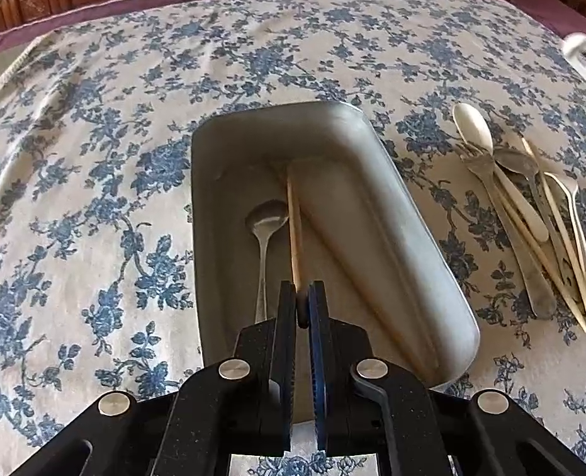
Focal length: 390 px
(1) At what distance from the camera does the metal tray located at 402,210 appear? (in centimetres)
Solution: 22.1 centimetres
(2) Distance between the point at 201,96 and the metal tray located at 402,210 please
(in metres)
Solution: 0.255 metres
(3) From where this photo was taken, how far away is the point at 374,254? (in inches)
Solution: 9.9 inches
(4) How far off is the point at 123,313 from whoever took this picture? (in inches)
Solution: 8.9 inches
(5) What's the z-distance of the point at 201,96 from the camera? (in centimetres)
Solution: 37.3 centimetres
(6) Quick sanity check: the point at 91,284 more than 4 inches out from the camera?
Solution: Yes
